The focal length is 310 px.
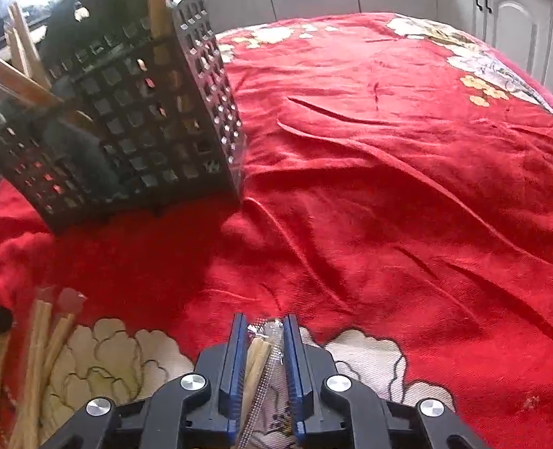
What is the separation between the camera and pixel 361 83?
0.24 m

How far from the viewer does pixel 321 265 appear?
0.459 feet

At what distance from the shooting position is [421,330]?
0.364ft

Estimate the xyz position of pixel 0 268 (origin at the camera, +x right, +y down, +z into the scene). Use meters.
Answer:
(-0.262, 0.035, 0.201)

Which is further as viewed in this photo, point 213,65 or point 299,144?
point 299,144

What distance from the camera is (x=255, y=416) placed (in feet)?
0.33

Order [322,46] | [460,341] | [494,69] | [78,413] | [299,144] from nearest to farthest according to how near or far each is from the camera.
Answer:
1. [78,413]
2. [460,341]
3. [299,144]
4. [494,69]
5. [322,46]

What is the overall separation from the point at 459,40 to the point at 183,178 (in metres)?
0.43

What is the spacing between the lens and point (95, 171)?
171mm

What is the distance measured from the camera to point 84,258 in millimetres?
180

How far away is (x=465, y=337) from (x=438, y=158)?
0.329 ft

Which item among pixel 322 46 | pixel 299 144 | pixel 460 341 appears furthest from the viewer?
pixel 322 46

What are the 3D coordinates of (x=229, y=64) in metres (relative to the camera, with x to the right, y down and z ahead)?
(-0.055, -0.196, 0.335)

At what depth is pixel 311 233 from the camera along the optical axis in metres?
0.15

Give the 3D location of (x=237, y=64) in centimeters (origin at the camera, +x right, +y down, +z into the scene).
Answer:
(-4.5, -19.3, 33.1)

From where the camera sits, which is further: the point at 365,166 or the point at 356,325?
the point at 365,166

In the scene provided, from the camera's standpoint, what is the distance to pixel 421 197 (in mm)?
144

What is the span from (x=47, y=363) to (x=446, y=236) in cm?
23.0

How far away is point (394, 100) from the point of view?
0.702 feet

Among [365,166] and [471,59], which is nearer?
[365,166]

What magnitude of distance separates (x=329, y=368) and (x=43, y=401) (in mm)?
161

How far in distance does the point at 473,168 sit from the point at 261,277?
5.25 inches

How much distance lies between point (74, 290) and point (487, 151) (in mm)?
273
